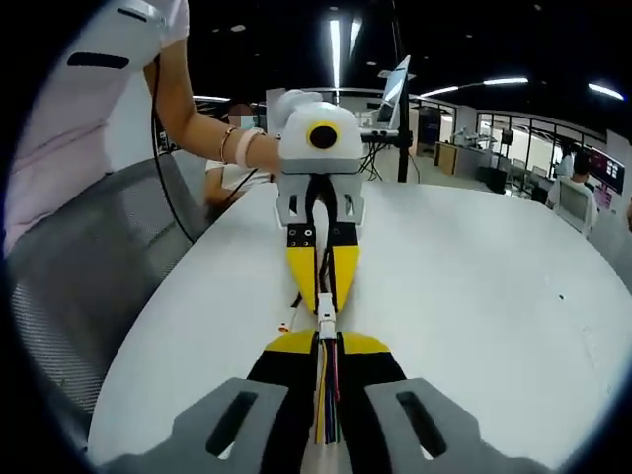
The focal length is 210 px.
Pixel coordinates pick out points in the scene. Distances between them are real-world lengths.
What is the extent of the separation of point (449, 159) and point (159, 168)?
521.1 centimetres

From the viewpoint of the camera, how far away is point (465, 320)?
0.168 metres

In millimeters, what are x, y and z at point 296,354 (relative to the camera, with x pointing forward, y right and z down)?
(85, -12, 51)

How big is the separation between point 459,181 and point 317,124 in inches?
184.82

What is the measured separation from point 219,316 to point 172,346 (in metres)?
0.064

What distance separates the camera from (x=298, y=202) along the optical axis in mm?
183

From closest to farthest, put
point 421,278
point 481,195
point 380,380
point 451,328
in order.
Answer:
point 380,380 → point 451,328 → point 421,278 → point 481,195

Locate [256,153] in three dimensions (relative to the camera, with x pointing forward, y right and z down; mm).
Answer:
(250, -88, -117)

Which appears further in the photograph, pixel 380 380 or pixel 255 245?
pixel 255 245

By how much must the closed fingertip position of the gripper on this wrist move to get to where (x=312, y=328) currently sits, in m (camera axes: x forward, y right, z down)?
(0.052, -0.020, 0.024)

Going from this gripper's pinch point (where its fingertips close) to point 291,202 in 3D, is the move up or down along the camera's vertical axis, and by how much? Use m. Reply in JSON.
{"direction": "up", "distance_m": 0.090}

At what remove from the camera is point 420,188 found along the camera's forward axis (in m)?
0.550

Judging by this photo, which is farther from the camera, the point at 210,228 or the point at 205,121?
the point at 210,228

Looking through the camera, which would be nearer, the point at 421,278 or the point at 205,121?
the point at 421,278

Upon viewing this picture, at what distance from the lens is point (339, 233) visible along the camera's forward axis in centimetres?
16.4

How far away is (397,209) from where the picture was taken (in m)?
0.407

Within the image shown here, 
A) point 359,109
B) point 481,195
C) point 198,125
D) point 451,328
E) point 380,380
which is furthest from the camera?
point 359,109

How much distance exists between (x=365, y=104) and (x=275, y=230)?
20.423 feet

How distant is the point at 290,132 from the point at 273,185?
440 mm

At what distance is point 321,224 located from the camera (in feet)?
1.160

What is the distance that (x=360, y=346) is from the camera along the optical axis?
8.9cm

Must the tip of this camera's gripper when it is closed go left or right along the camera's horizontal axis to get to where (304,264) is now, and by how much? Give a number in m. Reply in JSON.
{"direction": "left", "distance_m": 0.024}

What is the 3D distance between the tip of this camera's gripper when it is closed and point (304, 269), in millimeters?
48

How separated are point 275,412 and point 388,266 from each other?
23.2 centimetres

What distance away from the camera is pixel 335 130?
15.8cm

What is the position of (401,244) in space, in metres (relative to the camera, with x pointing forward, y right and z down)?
(0.295, 0.117, 0.004)

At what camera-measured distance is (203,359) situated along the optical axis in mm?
142
